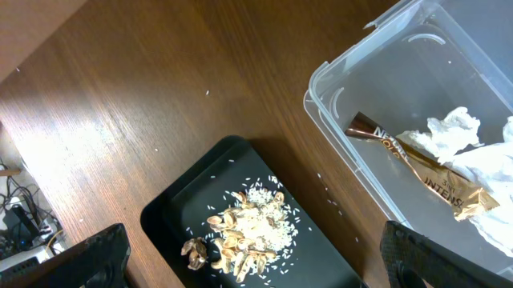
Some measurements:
(1) what's the forward distance to the gold-brown wrapper from the fingertips along the approach axis
Roughly is fine.
Solution: 150 millimetres or so.
(2) right of the claw: the gold-brown wrapper?
Solution: yes
